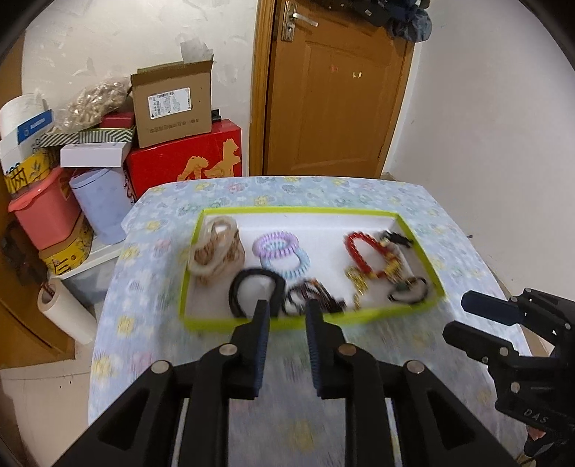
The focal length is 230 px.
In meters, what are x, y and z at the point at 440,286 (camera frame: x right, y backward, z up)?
(0.179, -0.215, -0.059)

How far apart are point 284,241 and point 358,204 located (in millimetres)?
165

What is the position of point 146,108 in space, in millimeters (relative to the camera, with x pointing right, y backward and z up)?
(-411, -494, 376)

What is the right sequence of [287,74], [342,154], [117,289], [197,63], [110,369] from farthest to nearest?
[342,154] > [287,74] > [197,63] > [117,289] > [110,369]

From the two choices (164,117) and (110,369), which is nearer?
(110,369)

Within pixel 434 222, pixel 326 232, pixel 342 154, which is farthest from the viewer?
pixel 342 154

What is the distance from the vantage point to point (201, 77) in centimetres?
52.4

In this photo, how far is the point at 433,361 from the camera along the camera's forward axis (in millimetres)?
177

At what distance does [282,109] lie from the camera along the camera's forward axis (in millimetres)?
838

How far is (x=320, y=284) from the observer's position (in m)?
0.234

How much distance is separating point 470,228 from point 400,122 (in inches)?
30.48

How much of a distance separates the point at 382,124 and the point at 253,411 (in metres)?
1.405

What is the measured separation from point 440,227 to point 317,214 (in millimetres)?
256

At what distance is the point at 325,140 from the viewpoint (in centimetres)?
104.4

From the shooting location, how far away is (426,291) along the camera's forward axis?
204 millimetres

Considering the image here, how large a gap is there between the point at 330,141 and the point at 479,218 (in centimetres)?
88.6

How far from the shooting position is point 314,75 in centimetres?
78.3

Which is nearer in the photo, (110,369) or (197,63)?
(110,369)

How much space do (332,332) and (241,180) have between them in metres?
0.346

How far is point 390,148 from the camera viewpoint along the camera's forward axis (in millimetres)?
1317

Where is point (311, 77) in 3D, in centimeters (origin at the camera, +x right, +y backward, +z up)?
(9.8, -78.1, 65.8)

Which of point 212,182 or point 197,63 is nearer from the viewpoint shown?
point 212,182

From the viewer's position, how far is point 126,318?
184 mm
